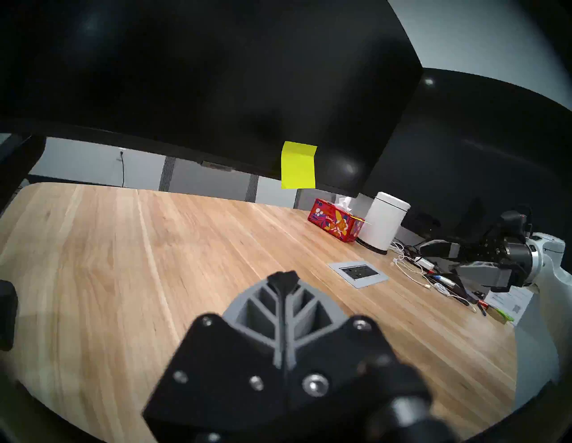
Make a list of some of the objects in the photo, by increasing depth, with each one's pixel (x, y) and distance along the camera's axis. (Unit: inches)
black monitor: [226, 82], 8.8 in
yellow sticky note: [297, 171], 14.1 in
red tissue box: [340, 224], 38.2 in
white trash can: [383, 219], 38.7 in

